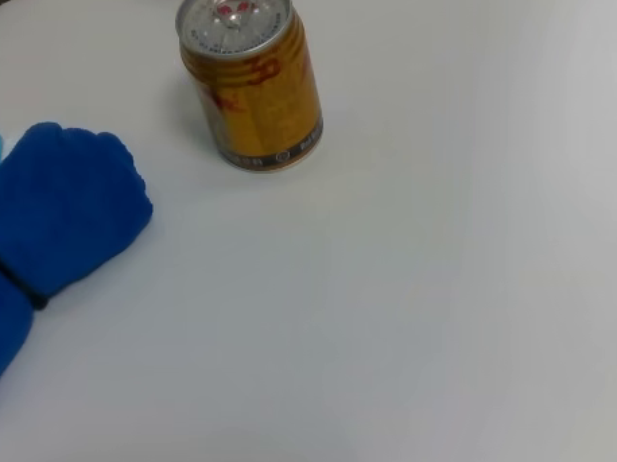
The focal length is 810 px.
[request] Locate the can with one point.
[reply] [251, 74]
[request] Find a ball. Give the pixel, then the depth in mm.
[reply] ball not visible
